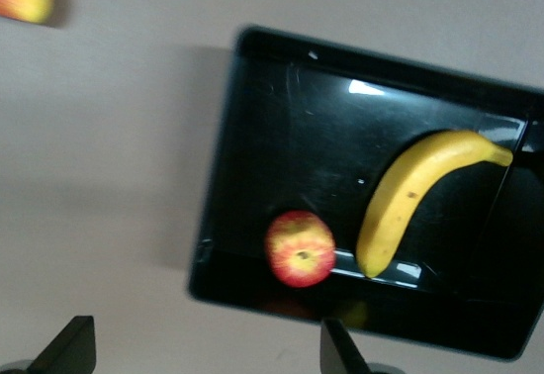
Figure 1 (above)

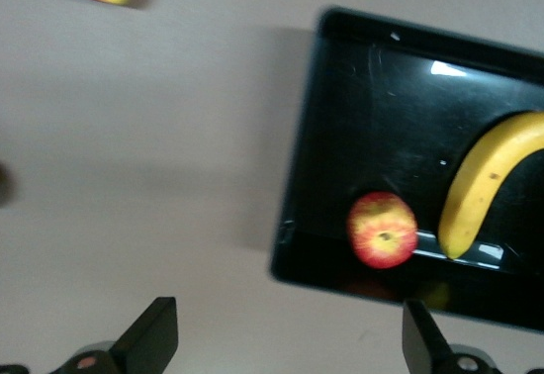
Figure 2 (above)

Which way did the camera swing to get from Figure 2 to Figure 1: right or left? right
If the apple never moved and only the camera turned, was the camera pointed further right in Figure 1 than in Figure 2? yes
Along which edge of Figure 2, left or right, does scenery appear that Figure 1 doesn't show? left
